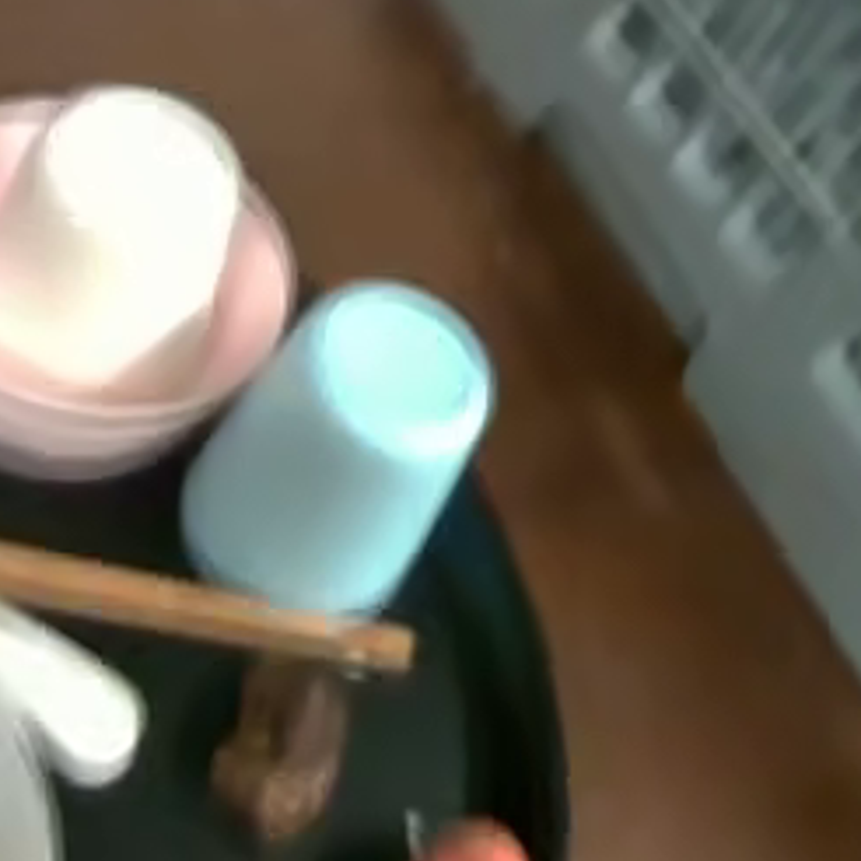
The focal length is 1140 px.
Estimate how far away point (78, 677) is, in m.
0.293
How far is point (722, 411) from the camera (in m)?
0.484
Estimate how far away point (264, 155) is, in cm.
48.0
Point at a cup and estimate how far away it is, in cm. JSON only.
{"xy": [334, 460], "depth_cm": 29.9}
